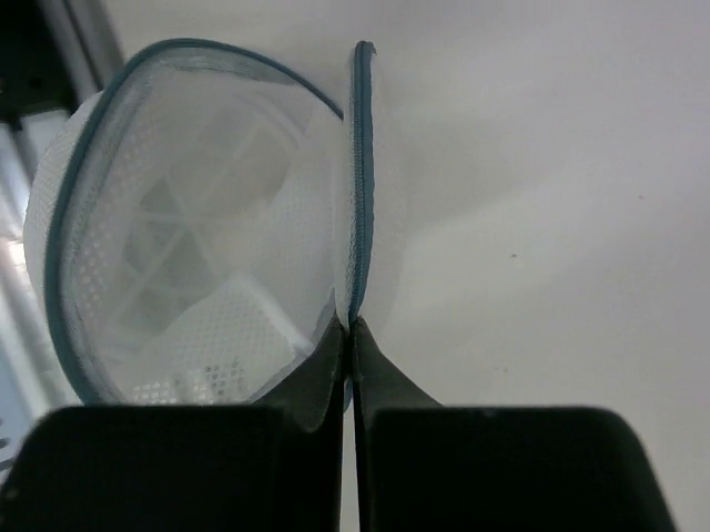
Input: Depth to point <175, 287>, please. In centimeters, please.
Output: 24.7
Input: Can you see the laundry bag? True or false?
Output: True
